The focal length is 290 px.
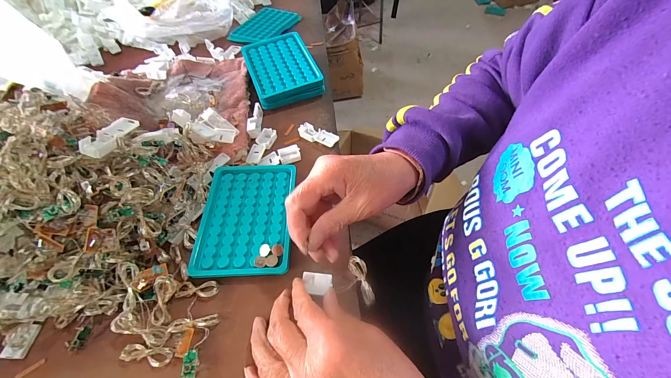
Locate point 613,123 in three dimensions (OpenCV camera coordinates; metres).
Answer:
(0.150, -0.035, 0.157)

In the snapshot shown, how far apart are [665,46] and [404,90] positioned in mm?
1582

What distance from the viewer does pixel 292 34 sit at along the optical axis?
47.3 cm

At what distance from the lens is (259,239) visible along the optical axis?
0.963 feet

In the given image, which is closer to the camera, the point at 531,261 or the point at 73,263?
the point at 531,261

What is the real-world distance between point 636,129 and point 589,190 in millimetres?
37

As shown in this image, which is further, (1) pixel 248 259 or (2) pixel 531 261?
(1) pixel 248 259

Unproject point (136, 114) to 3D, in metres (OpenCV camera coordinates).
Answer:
(-0.243, -0.091, 0.355)

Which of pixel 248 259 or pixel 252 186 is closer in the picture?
pixel 248 259

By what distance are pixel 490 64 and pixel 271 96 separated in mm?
274

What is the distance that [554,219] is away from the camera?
0.601ft

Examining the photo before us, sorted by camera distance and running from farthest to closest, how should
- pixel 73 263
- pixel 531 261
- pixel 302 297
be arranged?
1. pixel 73 263
2. pixel 302 297
3. pixel 531 261

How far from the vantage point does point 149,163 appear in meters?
0.30

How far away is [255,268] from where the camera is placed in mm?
272

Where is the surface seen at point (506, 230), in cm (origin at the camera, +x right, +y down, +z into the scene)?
(12.5, 3.0, 21.2)

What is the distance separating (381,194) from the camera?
23.8cm

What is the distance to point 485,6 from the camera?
7.278ft

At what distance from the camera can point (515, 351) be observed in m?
0.18

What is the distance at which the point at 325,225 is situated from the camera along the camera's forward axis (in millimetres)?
238

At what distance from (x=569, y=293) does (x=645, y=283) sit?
33 millimetres

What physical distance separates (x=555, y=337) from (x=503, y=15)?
2.70m

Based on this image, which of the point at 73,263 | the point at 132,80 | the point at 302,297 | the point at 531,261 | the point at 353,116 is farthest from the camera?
the point at 353,116

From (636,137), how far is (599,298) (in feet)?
0.28
